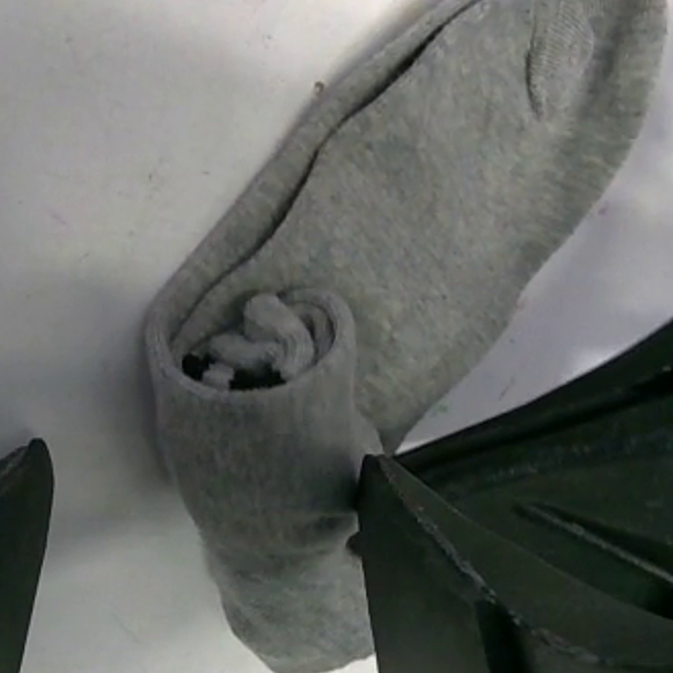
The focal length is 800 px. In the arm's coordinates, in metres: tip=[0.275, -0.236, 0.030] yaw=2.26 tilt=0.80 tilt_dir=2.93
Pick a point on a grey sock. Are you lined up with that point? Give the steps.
Grey sock: pixel (442, 226)
Spot straight below the gripper: (202, 468)
Offset right in the image: about 0.072 m
Offset up in the image: about 0.034 m
Image right, in the arm's axes = (cos(yaw), sin(yaw)) = (cos(2.26), sin(2.26)) = (-0.636, 0.772)
Image up, in the arm's axes = (-sin(yaw), cos(yaw)) = (-0.772, -0.636)
Move = offset right * image right + offset up * image up = 0.072 * (-0.636, 0.772) + 0.034 * (-0.772, -0.636) = (-0.072, 0.034) m
New position = tip + move = (0.275, -0.236) + (-0.072, 0.034) = (0.203, -0.202) m
Distance to move = sqrt((-0.072)^2 + 0.034^2) = 0.080 m
Lined up (within 0.02 m)? 0.080 >= 0.02, so no
